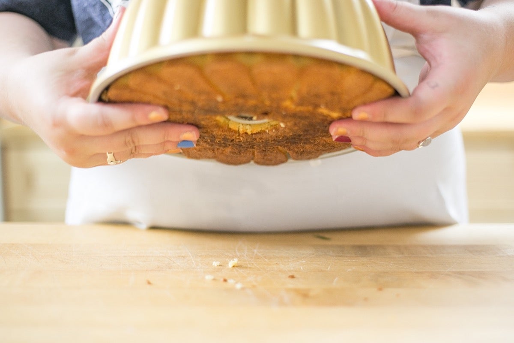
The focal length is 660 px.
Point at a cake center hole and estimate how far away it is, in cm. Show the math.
Location: (246, 119)
Edge pixels: (226, 116), (269, 121)
Size in pixels = √((269 − 226)² + (121 − 116)²) = 43 px
Actual size ≈ 3.6 cm
Depth = focal length × actual size ÷ size in pixels = 660 × 3.6 ÷ 43 = 55.3 cm
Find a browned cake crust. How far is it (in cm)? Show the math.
Location: (253, 102)
Edge pixels: (103, 95), (393, 93)
Size in pixels = √((393 − 103)² + (95 − 93)²) = 290 px
Actual size ≈ 21.1 cm
Depth = focal length × actual size ÷ size in pixels = 660 × 21.1 ÷ 290 = 48.0 cm
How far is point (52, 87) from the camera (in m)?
0.57
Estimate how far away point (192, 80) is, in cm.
45.0
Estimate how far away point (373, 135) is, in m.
0.54
